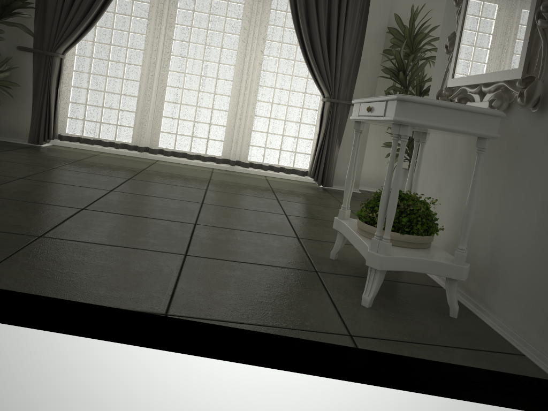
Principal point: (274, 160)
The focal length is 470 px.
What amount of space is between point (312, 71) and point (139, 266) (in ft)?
11.3

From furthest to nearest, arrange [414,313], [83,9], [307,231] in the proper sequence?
[83,9] > [307,231] > [414,313]

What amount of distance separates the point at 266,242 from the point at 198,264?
59cm

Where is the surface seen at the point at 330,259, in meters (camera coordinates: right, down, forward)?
(0.28, 0.49, 2.35)

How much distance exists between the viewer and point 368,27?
199 inches

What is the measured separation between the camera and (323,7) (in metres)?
4.72

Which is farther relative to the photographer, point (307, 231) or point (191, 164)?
point (191, 164)

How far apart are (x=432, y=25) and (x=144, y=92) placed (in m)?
3.32

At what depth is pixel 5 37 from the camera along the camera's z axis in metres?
4.75

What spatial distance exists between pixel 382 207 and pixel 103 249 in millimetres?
1155

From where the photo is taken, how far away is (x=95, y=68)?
15.8 ft

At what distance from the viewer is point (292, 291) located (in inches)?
71.7

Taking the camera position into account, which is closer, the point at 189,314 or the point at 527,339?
the point at 189,314

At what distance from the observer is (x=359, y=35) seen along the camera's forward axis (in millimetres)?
4898

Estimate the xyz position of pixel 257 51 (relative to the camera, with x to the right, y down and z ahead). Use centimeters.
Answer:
(-18, -115, 497)

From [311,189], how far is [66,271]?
3.36 metres

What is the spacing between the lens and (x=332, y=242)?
8.95 feet

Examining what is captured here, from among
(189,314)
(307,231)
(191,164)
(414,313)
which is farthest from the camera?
(191,164)

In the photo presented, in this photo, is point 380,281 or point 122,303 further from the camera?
point 380,281

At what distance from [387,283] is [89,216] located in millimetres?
1521

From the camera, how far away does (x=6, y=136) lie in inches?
191

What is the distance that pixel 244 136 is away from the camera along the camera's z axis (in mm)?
5043

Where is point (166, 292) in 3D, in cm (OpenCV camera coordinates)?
(-37, 45, 162)
